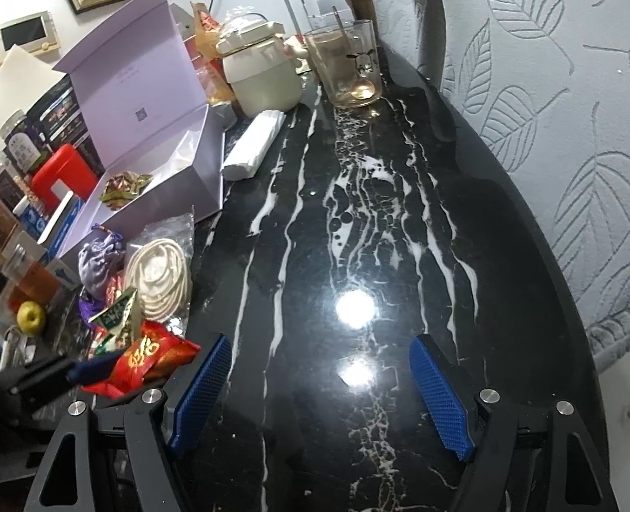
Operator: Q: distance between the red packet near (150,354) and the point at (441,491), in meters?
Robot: 0.179m
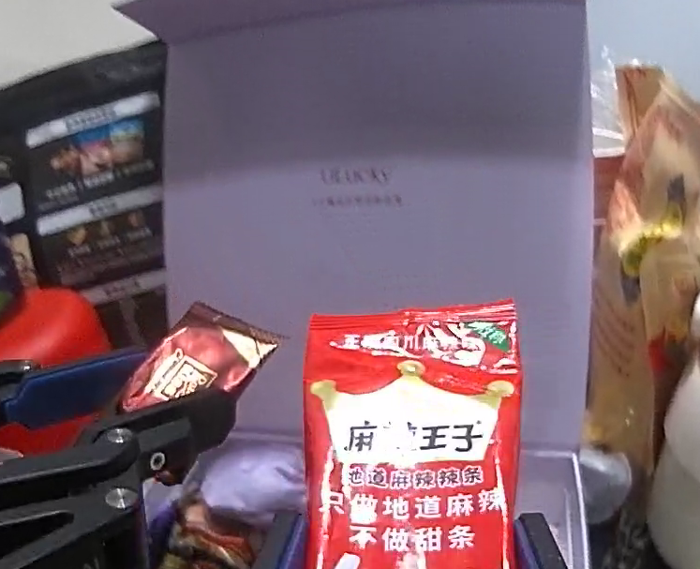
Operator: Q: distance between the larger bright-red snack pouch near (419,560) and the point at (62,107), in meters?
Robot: 0.314m
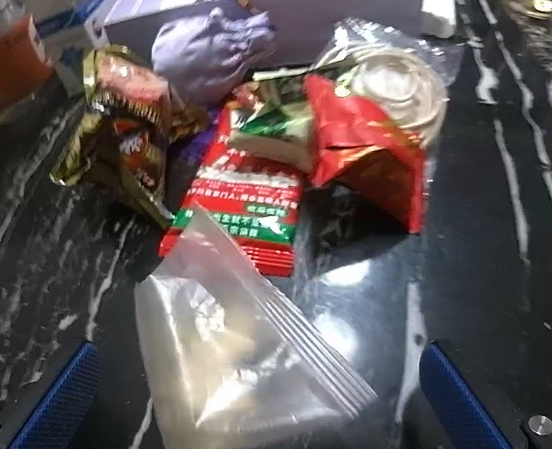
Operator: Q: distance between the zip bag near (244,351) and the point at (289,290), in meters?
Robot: 0.056m
